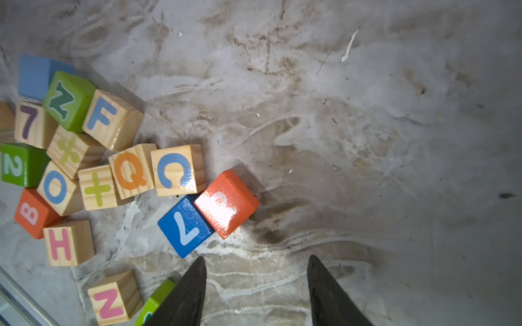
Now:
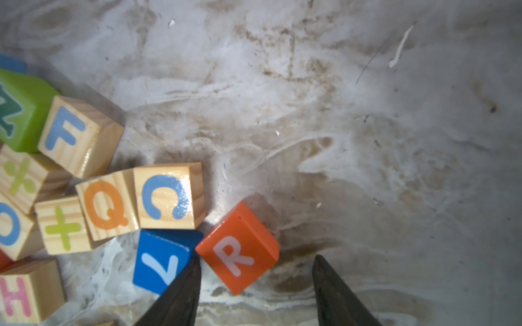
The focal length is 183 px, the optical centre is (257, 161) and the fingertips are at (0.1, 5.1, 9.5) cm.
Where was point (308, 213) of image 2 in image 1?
[282, 178]
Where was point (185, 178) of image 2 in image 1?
[189, 155]
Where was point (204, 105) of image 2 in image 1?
[203, 95]
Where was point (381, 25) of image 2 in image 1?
[334, 30]
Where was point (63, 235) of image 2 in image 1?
[97, 194]
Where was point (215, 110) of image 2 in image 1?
[211, 99]
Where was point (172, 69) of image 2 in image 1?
[180, 69]
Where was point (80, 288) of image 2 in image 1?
[106, 243]
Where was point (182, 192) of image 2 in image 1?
[187, 166]
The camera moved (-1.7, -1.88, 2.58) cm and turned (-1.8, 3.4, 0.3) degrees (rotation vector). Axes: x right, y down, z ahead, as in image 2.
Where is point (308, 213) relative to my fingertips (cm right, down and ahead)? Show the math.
Match in image 1: (282, 178)
Lens distortion: small
Corrected for the turn = (282, 178) rotated by (1.8, -3.4, -0.3) degrees = (271, 172)
Shift in y = 172 - 213 = -41 px
Pixels from centre = 172 - 161 = 11 px
Depth = (focal length · move down - pixels from centre · move ahead) / shift = (183 · (-1.88) - 11 · 2.58) / (-41) = (-344.04 - 28.38) / (-41) = -372.42 / (-41) = 9.1 cm
Right of the camera ≈ 2.5 cm
Down from the camera ≈ 2.4 cm
Offset = (right, down, depth) - fingertips = (2.5, 2.4, 9.1) - (0.1, 5.1, 9.5) = (2.4, -2.7, -0.4) cm
Would closing now pinch that exact spot? no
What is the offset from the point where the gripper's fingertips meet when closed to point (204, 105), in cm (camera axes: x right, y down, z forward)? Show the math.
Match in image 1: (203, 95)
Lens distortion: small, but non-square pixels can throw off triangulation
Depth by eye ≈ 9.6 cm
Right of the camera ≈ -2.8 cm
Down from the camera ≈ -2.7 cm
Offset = (right, down, depth) - fingertips = (-2.8, -2.7, 9.6) - (0.1, 5.1, 9.5) = (-2.9, -7.8, 0.1) cm
Would closing now pinch that exact spot? no
